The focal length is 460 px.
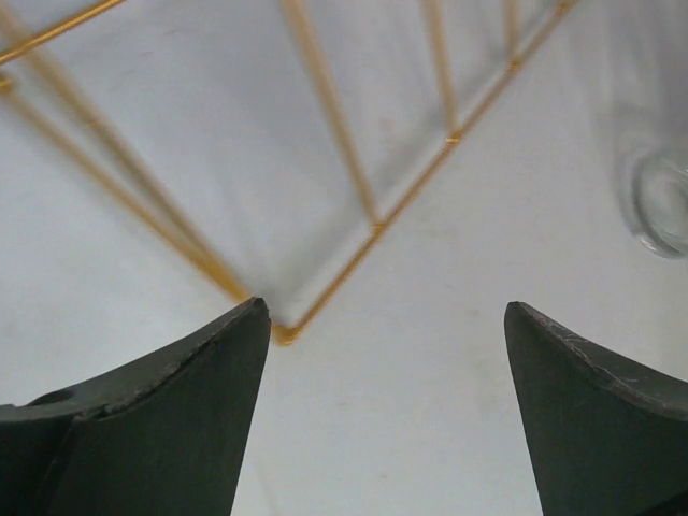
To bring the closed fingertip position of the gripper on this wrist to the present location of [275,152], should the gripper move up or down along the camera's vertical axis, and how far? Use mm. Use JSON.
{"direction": "up", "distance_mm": 81}

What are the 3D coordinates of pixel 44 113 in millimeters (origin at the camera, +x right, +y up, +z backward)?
(-151, 73, -249)

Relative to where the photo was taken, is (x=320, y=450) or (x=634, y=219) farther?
(x=634, y=219)

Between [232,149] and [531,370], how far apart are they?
8.37 inches

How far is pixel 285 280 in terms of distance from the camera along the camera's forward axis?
269mm

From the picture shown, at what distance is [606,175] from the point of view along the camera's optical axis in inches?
14.13

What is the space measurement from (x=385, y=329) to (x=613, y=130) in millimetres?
269

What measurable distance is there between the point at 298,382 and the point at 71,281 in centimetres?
12.4

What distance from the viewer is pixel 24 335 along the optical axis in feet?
0.751

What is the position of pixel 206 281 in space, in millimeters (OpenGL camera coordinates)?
(-73, -12, -256)

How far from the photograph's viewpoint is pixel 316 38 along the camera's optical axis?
0.991 ft

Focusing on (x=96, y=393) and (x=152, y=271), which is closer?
(x=96, y=393)

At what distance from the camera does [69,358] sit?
23.2cm

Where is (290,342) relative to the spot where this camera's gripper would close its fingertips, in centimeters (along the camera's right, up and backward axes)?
(-4.2, -2.9, -11.4)

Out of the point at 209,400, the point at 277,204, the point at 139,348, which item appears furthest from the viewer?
the point at 277,204

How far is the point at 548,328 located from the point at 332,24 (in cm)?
26.7

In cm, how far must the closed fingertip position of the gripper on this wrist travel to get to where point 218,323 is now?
5.0

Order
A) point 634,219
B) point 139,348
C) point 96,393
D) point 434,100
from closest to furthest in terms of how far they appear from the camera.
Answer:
point 96,393
point 139,348
point 434,100
point 634,219

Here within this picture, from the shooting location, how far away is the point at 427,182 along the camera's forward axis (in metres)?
0.308

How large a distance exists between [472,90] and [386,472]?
0.872 ft

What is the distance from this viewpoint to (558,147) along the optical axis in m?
0.349

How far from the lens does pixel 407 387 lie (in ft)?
0.914

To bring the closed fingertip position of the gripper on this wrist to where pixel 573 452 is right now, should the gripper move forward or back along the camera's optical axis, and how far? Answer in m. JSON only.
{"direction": "back", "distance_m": 0.058}

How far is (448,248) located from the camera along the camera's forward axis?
0.304 meters

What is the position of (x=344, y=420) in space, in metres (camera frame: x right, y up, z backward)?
(0.001, -0.093, -0.264)

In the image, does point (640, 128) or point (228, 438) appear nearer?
point (228, 438)

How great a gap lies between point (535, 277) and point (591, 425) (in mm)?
256
